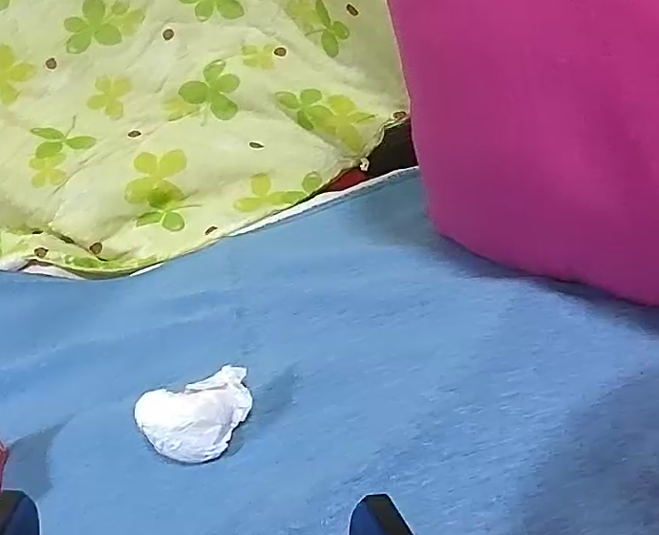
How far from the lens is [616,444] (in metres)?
0.273

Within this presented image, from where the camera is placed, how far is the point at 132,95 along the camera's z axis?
873 mm

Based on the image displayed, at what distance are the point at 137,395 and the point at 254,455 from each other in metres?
0.145

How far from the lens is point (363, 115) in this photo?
0.826 metres

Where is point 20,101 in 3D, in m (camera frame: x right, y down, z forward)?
(-0.488, -0.289, 0.845)

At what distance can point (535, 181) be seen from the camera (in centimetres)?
35.6

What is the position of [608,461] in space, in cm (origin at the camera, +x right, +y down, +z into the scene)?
(14.8, 9.1, 26.5)

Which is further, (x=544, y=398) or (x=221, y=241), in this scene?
(x=221, y=241)

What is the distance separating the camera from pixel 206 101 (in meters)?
0.858

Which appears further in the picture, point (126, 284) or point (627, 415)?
point (126, 284)

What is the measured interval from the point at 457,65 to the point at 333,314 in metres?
0.209

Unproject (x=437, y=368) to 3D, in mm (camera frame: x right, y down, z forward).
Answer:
(69, 61, 363)

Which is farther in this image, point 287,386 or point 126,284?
point 126,284

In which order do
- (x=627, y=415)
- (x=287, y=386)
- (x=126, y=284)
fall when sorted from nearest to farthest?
(x=627, y=415), (x=287, y=386), (x=126, y=284)

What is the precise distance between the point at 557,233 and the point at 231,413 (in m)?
0.238

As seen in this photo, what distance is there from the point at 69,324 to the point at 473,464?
1.528 ft

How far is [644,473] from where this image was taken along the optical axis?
25.1 cm

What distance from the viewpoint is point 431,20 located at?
38.1cm

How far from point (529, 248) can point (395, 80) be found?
473mm

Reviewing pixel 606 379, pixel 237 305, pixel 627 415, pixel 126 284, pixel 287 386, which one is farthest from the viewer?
pixel 126 284

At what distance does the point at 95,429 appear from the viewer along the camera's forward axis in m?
0.408

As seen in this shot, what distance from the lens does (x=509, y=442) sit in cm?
29.6

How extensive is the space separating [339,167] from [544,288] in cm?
47.6
